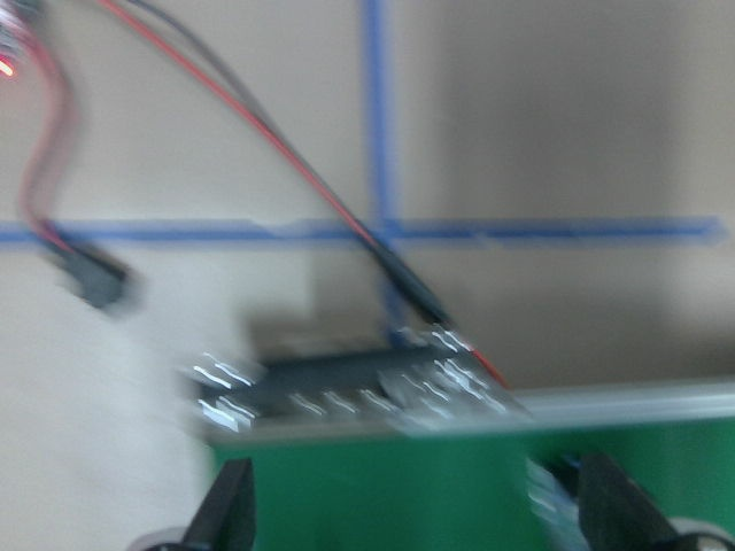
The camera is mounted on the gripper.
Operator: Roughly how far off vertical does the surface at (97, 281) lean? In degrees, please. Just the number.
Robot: 82
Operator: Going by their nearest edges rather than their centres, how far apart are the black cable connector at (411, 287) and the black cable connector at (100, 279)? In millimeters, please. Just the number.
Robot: 119
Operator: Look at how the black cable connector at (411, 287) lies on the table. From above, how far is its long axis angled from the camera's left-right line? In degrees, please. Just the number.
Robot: 47
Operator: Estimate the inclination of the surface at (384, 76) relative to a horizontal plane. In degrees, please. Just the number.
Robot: 0
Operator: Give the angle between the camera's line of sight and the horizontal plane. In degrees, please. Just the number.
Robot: 81
